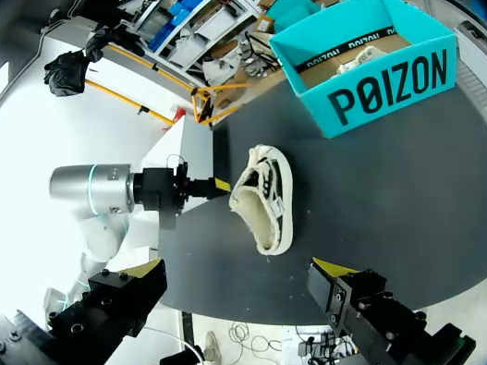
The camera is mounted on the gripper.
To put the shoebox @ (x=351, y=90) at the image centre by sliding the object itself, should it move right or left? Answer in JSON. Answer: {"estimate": "left"}
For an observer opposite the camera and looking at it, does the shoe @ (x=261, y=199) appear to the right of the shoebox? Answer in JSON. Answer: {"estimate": "yes"}
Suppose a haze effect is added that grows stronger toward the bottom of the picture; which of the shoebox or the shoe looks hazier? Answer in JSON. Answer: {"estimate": "the shoe"}
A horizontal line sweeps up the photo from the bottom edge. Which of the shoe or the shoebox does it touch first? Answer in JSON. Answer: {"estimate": "the shoe"}
